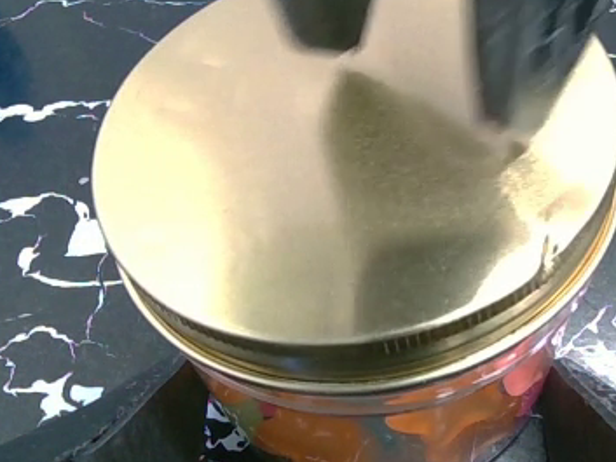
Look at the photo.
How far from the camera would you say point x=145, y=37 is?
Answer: Looks like 24.5 cm.
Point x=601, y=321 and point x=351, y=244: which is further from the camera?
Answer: Point x=601, y=321 is deeper.
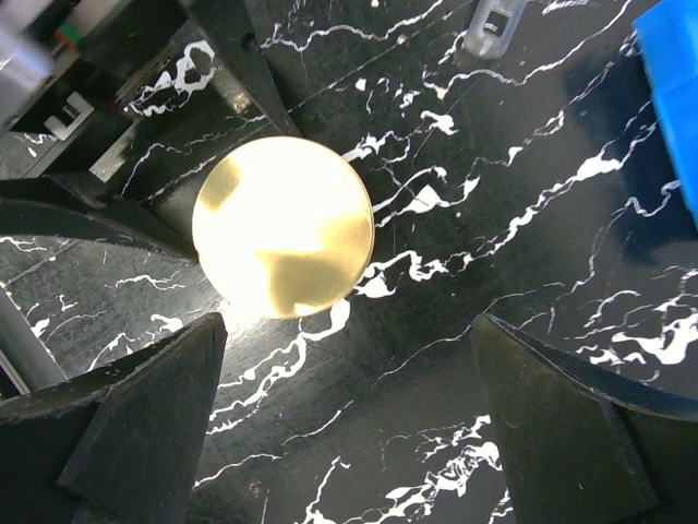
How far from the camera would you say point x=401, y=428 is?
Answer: Looks like 27.8 cm.
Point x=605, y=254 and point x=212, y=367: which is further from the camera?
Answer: Point x=605, y=254 is deeper.
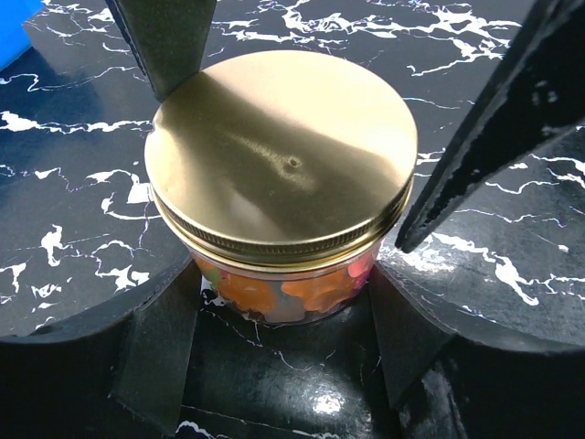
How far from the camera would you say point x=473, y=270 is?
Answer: Looks like 15.3 cm.
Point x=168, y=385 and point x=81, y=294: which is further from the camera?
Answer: Point x=81, y=294 is deeper.
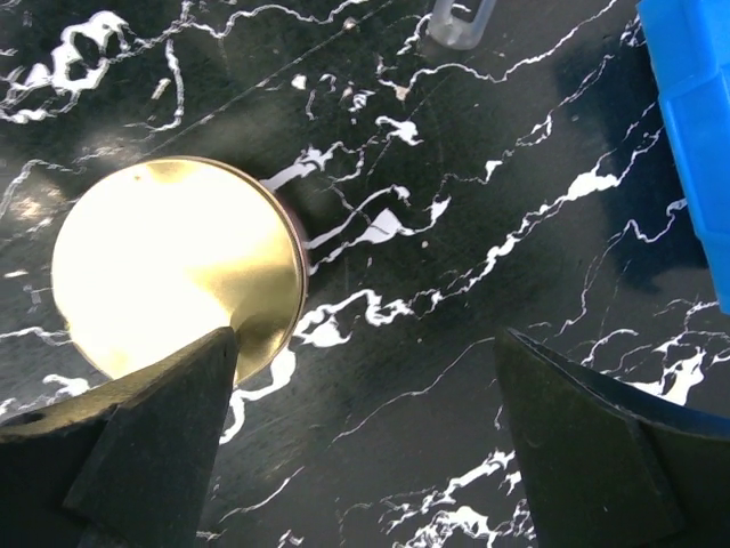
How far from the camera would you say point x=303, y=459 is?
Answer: Looks like 24.0 cm.
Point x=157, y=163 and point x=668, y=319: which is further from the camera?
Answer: Point x=668, y=319 is deeper.
